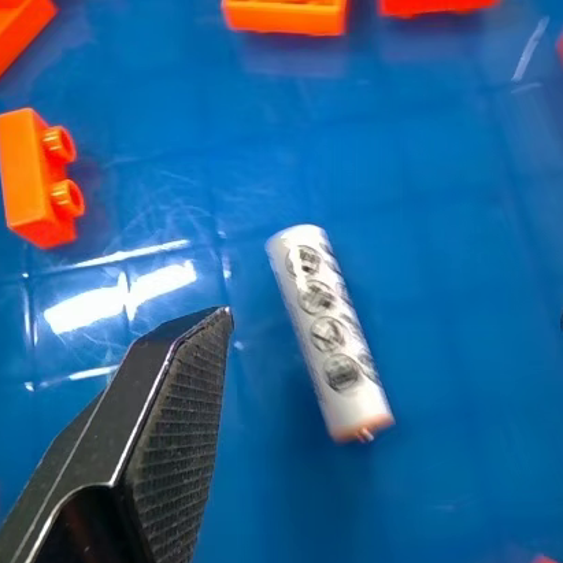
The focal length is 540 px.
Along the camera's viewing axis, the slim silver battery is 12 cm out.
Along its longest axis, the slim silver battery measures 5 cm.
